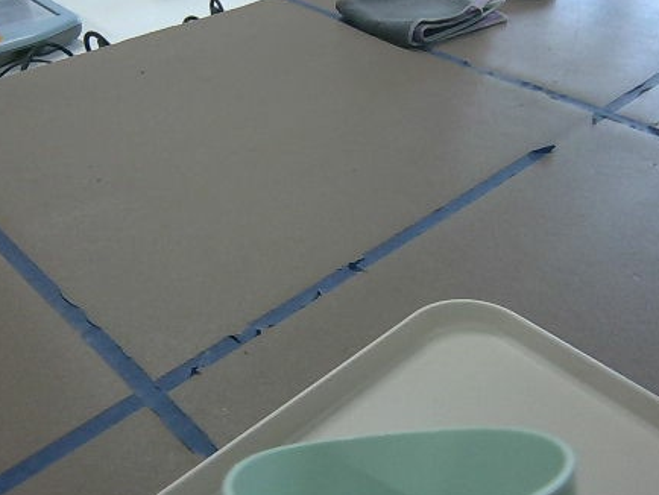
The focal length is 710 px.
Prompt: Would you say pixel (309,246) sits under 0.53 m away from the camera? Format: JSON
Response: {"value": true}

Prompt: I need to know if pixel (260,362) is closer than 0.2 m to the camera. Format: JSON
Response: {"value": false}

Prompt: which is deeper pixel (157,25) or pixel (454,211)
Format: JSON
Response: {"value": "pixel (157,25)"}

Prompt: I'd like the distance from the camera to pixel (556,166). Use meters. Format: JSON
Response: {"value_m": 0.469}

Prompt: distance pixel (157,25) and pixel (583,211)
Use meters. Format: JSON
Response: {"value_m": 0.770}

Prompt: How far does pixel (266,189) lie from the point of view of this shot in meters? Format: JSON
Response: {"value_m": 0.459}

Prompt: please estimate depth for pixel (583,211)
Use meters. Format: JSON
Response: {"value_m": 0.426}

